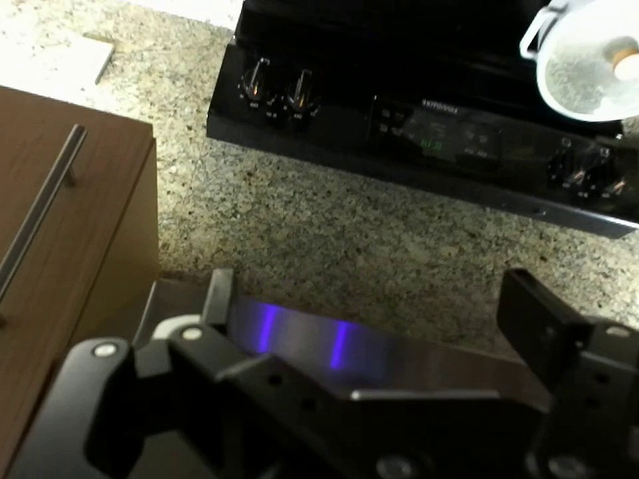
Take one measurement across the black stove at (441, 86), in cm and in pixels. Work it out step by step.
Actual span ≈ 73.8 cm
Edge pixels: (235, 35), (622, 131)
Apparent span = sqrt((622 - 235)^2 + (131 - 35)^2) = 399 px
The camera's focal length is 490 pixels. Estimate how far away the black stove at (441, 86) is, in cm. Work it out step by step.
Distance from the camera = focal length * actual span / apparent span = 490 * 73.8 / 399 = 90.6 cm
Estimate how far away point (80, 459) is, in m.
0.078
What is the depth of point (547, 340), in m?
0.134
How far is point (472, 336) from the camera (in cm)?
75.8
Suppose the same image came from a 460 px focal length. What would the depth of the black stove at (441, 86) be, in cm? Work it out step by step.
Distance from the camera = focal length * actual span / apparent span = 460 * 73.8 / 399 = 85.1 cm
